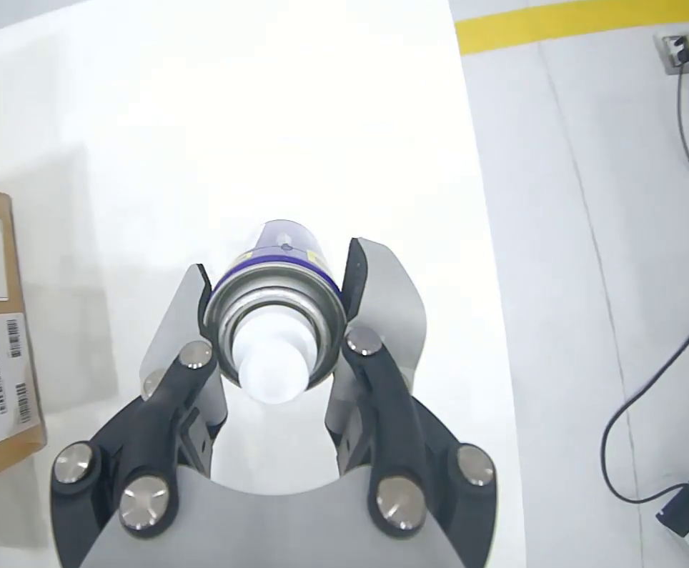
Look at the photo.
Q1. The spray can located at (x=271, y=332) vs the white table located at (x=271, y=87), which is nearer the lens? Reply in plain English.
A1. Pretty sure it's the spray can.

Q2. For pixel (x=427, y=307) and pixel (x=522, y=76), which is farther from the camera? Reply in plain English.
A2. I think pixel (x=522, y=76).

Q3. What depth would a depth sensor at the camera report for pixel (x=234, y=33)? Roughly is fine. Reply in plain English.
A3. 27 cm, roughly.

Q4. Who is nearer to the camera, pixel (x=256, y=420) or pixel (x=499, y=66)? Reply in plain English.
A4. Pixel (x=256, y=420) is nearer the lens.

